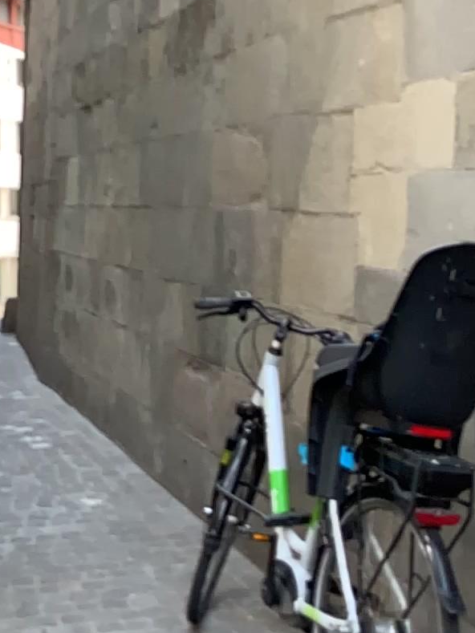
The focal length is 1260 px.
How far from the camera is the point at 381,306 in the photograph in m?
3.90

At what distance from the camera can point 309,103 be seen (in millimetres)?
4505

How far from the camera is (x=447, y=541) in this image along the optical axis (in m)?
3.37

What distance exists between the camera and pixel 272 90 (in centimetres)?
483

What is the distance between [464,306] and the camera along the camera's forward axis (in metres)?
3.07

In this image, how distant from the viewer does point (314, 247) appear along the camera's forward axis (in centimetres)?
444

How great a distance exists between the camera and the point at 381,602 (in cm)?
343

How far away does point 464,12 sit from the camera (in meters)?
3.50

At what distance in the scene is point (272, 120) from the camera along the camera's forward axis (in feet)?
15.8
